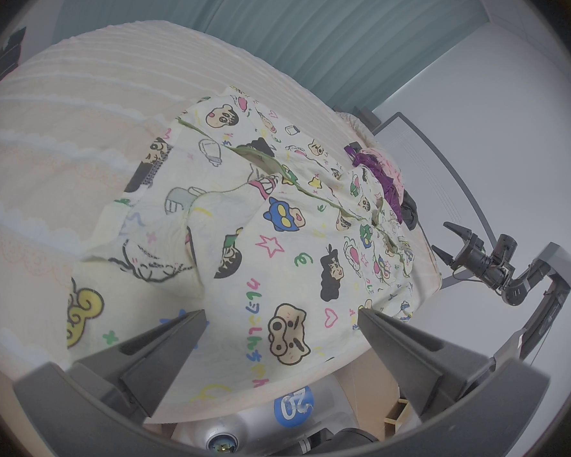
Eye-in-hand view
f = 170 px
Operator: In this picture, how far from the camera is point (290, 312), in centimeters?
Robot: 12.9 centimeters
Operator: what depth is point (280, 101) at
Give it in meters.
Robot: 0.431 meters
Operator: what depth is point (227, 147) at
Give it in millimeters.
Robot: 176 millimeters
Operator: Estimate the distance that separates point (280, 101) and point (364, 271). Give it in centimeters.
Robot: 50.6 centimeters
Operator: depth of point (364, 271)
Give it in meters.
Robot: 0.239 meters
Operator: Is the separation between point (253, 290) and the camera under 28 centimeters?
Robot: yes
